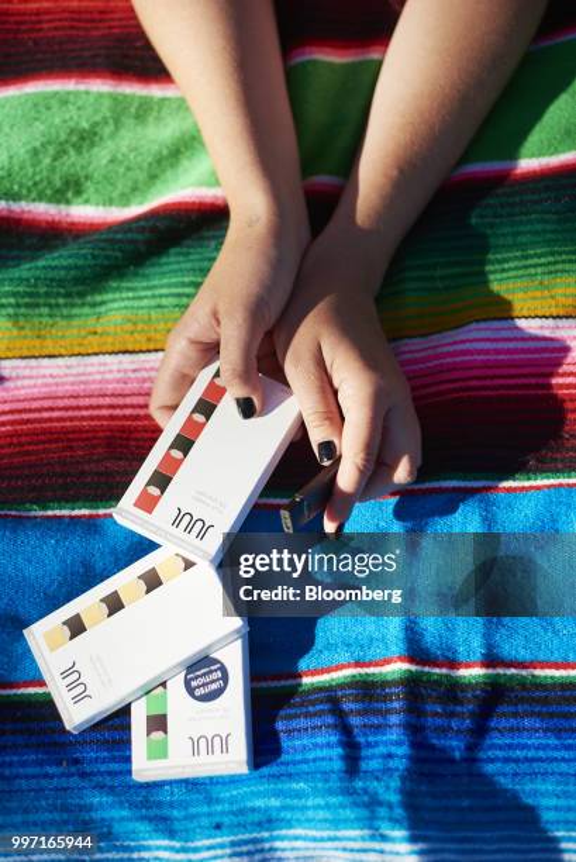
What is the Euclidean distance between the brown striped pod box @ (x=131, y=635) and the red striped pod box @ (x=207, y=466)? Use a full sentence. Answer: Going straight from the brown striped pod box @ (x=131, y=635) to the red striped pod box @ (x=207, y=466) covers 7.7 centimetres.
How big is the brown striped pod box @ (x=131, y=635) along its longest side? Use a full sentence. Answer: Based on the photo, the length of the brown striped pod box @ (x=131, y=635) is estimated at 8.1 centimetres.
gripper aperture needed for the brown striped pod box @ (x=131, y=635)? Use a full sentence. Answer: To fit around the brown striped pod box @ (x=131, y=635), the fingers should spread 4.6 centimetres.
